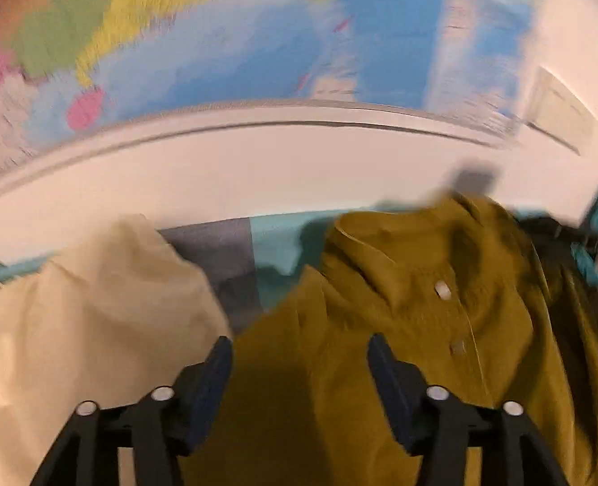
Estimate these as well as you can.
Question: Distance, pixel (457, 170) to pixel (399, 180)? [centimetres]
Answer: 8.0

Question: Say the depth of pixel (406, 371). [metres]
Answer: 0.080

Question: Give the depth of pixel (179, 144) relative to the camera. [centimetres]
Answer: 19.2

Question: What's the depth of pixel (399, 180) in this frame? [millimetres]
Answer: 270

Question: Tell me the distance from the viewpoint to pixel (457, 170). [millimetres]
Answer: 273

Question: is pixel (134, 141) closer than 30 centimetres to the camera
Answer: yes

